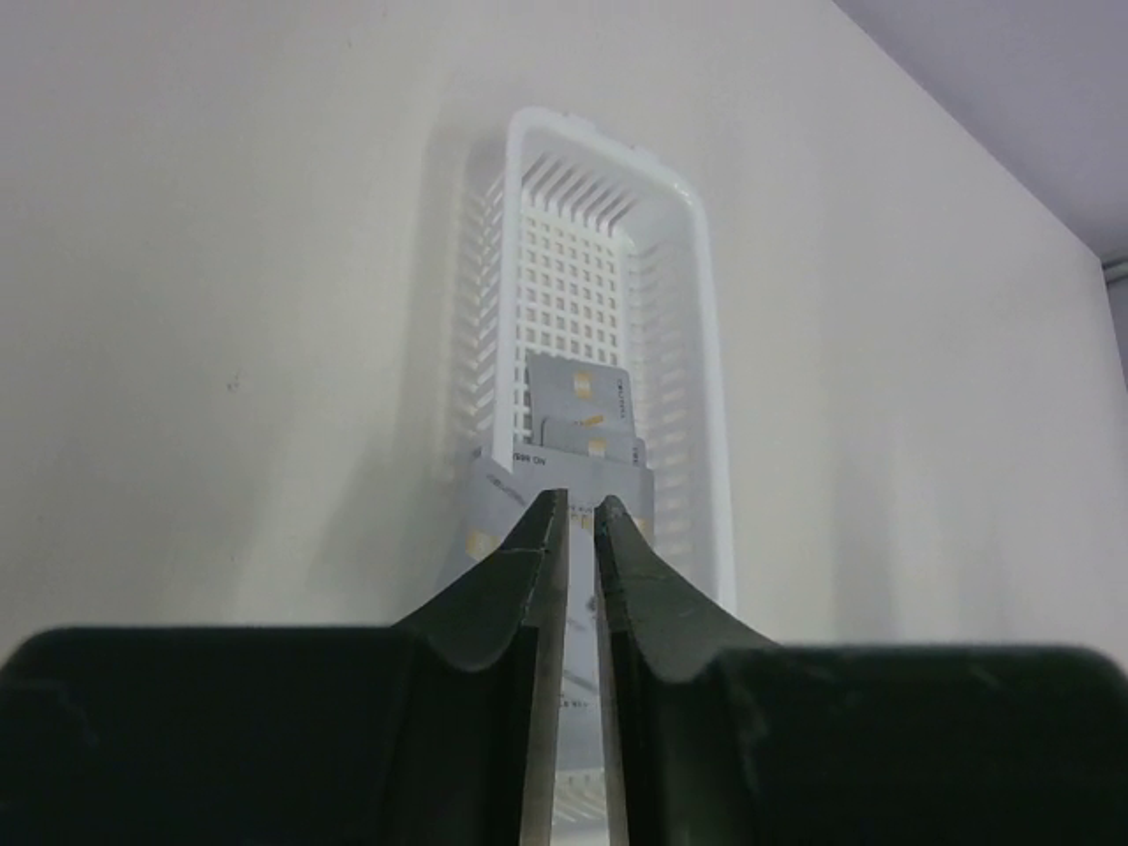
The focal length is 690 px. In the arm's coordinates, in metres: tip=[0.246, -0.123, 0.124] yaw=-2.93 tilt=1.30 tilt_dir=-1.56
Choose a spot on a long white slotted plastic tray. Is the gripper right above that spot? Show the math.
Long white slotted plastic tray: pixel (589, 242)
Spot straight below the gripper: (391, 574)
Offset right in the picture ≈ 0.078 m
Offset up in the picture ≈ 0.161 m
Picture right, in the arm's axes = (cos(yaw), sin(yaw)) = (cos(-2.93), sin(-2.93)) = (-0.978, -0.210)
Picture up, in the arm's axes = (-sin(yaw), cos(yaw)) = (0.210, -0.978)
Move = offset right · picture right + offset up · picture up = 0.078 · (-0.978, -0.210) + 0.161 · (0.210, -0.978) = (-0.042, -0.174) m
Target = tip + move = (0.246, -0.123) + (-0.042, -0.174) = (0.204, -0.297) m
Length of the move = √((-0.042)² + (-0.174)²) = 0.179 m
Lined up (within 0.02 m)? 0.179 ≥ 0.02, so no
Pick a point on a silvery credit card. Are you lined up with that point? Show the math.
Silvery credit card: pixel (566, 436)
Spot straight below the gripper: (391, 574)
Offset right in the picture ≈ 0.065 m
Offset up in the picture ≈ 0.061 m
Picture right, in the arm's axes = (cos(yaw), sin(yaw)) = (cos(-2.93), sin(-2.93)) = (-0.978, -0.210)
Picture up, in the arm's axes = (-sin(yaw), cos(yaw)) = (0.210, -0.978)
Move = offset right · picture right + offset up · picture up = 0.065 · (-0.978, -0.210) + 0.061 · (0.210, -0.978) = (-0.051, -0.073) m
Target = tip + move = (0.246, -0.123) + (-0.051, -0.073) = (0.195, -0.196) m
Length of the move = √((-0.051)² + (-0.073)²) = 0.089 m
Lined up (within 0.02 m)? 0.089 ≥ 0.02, so no
